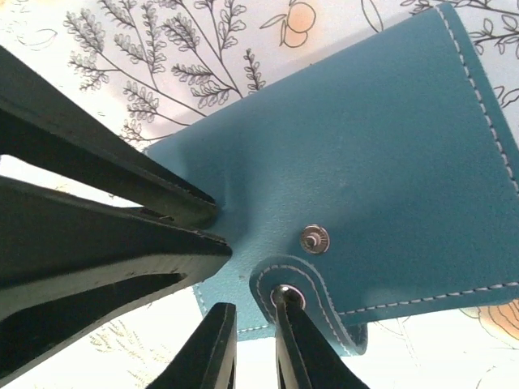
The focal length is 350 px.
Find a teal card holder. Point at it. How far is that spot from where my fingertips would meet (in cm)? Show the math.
Where the fingertips would meet: at (260, 321), depth ≈ 9.5 cm
Teal card holder: at (365, 150), depth ≈ 8.9 cm
Ahead = object depth − fingertip depth = 8.9 − 9.5 = -0.6 cm
Right of the fingertips ≈ 2.7 cm
Down from the fingertips ≈ -4.6 cm
Total distance = √(ahead² + right² + down²) = √((-0.6)² + 2.7² + (-4.6)²) = 5.4 cm
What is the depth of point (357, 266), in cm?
9.2
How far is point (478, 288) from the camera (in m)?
0.080
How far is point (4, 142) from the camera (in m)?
0.070
